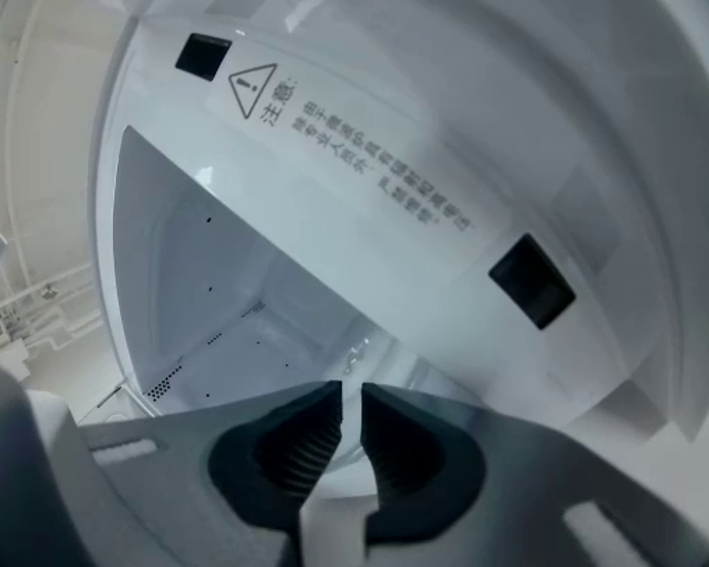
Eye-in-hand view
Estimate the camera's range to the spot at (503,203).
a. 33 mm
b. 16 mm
a.
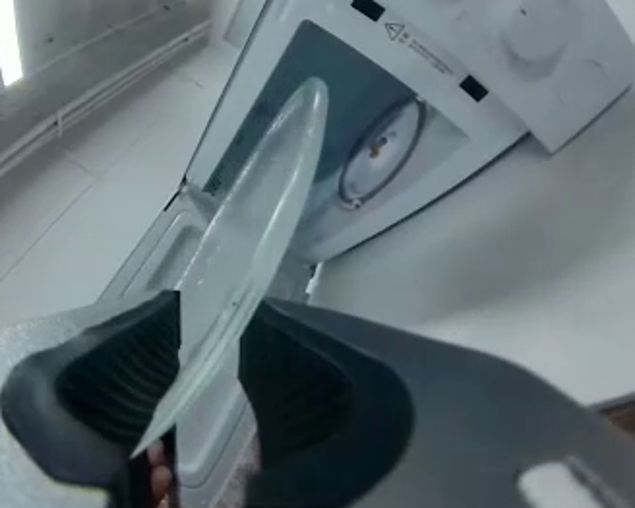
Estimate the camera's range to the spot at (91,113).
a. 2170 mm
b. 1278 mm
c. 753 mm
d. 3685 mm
a.
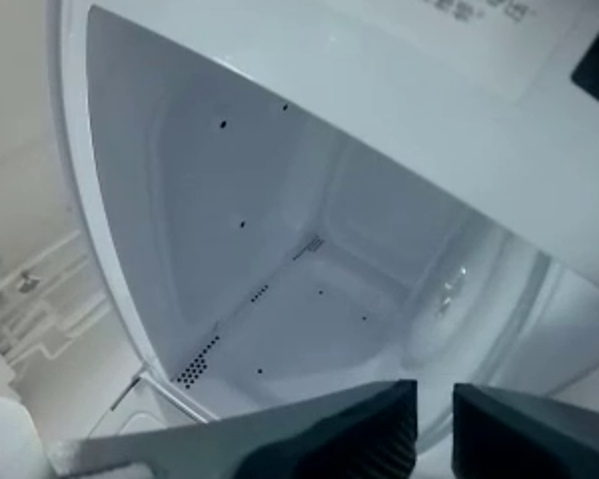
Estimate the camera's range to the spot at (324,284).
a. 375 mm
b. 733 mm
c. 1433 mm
a.
